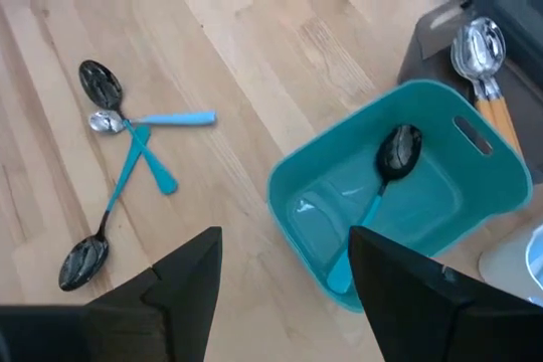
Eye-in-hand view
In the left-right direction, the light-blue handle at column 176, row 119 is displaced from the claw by 4.1 inches left.
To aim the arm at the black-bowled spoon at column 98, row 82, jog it 7.9 inches left and 1.2 inches up.
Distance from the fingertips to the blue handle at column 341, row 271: 8.2 inches.
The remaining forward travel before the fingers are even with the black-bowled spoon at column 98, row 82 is 12.7 inches.
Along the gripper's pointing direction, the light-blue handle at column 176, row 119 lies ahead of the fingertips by 12.0 inches.
